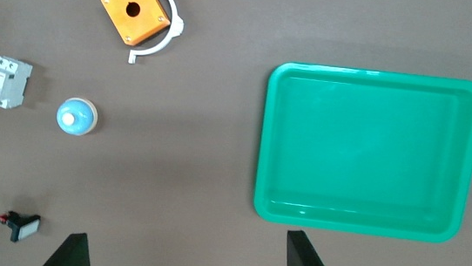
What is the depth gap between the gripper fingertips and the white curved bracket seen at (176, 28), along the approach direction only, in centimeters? The white curved bracket seen at (176, 28) is 39.9cm ahead.
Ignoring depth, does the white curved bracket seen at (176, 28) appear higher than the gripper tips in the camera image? Yes.
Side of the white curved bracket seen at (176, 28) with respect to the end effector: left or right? Going by the photo, left.
